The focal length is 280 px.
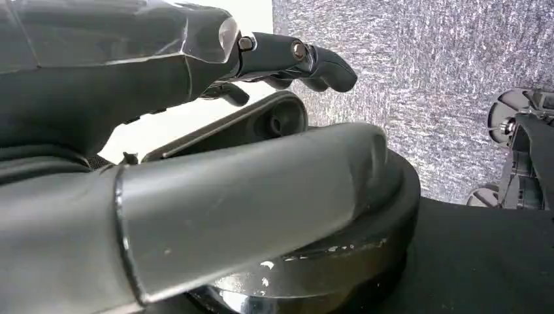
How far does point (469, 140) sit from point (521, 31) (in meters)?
0.186

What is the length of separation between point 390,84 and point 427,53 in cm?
10.5

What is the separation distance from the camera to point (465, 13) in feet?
1.568

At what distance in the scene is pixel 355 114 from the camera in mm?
753

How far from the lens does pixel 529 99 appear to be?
413 millimetres

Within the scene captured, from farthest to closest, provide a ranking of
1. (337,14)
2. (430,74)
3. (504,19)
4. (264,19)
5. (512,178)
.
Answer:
(264,19) → (337,14) → (430,74) → (504,19) → (512,178)

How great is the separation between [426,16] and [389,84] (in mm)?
154

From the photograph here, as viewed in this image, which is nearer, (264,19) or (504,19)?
(504,19)

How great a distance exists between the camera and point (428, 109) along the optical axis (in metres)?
0.572

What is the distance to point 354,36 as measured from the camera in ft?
2.278

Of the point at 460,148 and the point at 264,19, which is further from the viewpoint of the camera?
the point at 264,19

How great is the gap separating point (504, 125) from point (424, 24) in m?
0.258

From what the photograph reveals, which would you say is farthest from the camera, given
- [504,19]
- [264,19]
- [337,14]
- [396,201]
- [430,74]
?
[264,19]

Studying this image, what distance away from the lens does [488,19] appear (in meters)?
0.451

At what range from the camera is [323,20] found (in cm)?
77.5

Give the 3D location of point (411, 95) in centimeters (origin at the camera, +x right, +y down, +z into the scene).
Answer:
(27.8, -13.6, 59.9)

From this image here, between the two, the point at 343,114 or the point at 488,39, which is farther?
the point at 343,114

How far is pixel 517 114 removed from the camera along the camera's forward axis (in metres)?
0.383

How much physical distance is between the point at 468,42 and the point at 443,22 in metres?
0.060

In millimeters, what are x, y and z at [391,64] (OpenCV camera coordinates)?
(245, -210, 622)

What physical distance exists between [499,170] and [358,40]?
41.9 centimetres

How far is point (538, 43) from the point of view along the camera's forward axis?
0.406m

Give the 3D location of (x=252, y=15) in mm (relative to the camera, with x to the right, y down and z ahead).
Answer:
(-107, -520, 1013)
